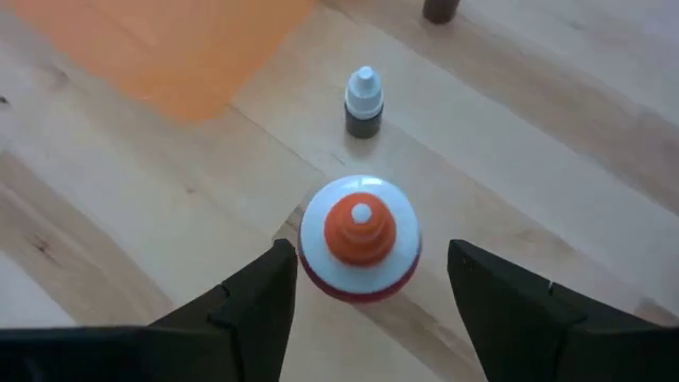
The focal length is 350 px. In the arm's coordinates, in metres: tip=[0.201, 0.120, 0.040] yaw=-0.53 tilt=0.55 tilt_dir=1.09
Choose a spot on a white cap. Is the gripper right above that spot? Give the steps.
White cap: at (364, 100)
Spot straight below the gripper: (374, 252)
Offset right in the image ≈ -0.001 m
Offset up in the image ≈ 0.065 m
Image right, in the arm's axes = (cos(yaw), sin(yaw)) = (cos(-0.53), sin(-0.53)) = (0.863, -0.506)
Image up, in the arm's axes = (-sin(yaw), cos(yaw)) = (0.506, 0.863)
Move = offset right · image right + offset up · image up = -0.001 · (0.863, -0.506) + 0.065 · (0.506, 0.863) = (0.032, 0.057) m
New position = tip + move = (0.201, 0.120) + (0.032, 0.057) = (0.233, 0.177) m
Length of the move = √(0.032² + 0.057²) = 0.065 m
Lined up (within 0.02 m)? 0.065 ≥ 0.02, so no
